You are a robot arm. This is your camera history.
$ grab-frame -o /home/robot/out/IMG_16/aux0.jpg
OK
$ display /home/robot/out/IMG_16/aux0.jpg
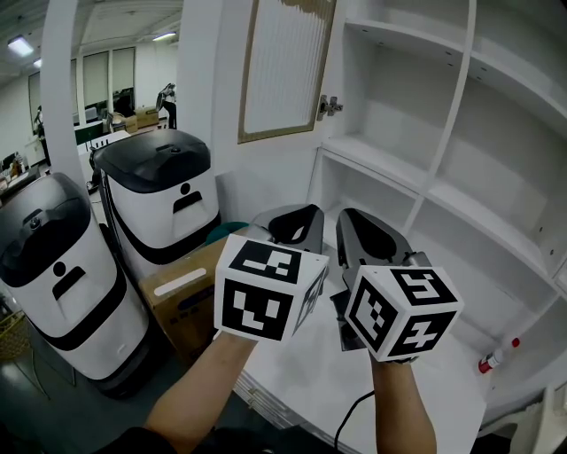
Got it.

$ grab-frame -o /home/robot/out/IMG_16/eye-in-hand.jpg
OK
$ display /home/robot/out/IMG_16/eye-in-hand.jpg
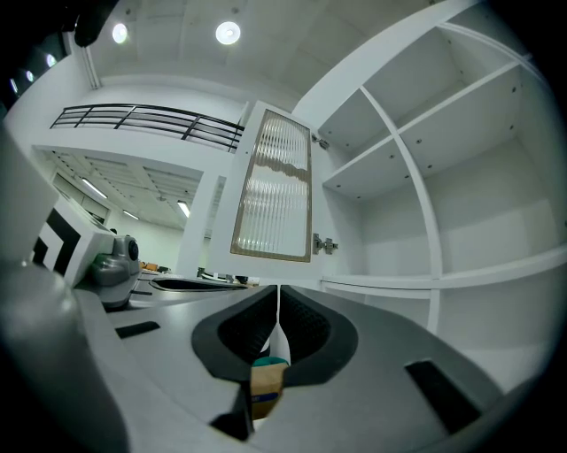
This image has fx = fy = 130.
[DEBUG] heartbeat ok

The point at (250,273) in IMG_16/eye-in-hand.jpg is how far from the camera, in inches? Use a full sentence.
The depth of the point at (250,273) in IMG_16/eye-in-hand.jpg is 11.3 in.

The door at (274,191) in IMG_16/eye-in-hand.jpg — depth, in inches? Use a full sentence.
The distance between the lens and the door at (274,191) in IMG_16/eye-in-hand.jpg is 14.3 in.

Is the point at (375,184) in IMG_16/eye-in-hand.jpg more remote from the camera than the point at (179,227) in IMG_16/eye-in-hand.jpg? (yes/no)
no

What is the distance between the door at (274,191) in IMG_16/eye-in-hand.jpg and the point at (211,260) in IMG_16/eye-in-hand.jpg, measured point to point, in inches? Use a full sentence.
The segment joining the door at (274,191) in IMG_16/eye-in-hand.jpg and the point at (211,260) in IMG_16/eye-in-hand.jpg has a length of 9.2 in.

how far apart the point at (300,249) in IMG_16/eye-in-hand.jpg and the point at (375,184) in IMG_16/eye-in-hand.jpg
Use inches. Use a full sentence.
The real-world distance between the point at (300,249) in IMG_16/eye-in-hand.jpg and the point at (375,184) in IMG_16/eye-in-hand.jpg is approximately 13.5 in.

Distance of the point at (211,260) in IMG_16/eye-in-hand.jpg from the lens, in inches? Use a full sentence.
The point at (211,260) in IMG_16/eye-in-hand.jpg has a depth from the camera of 10.1 in.

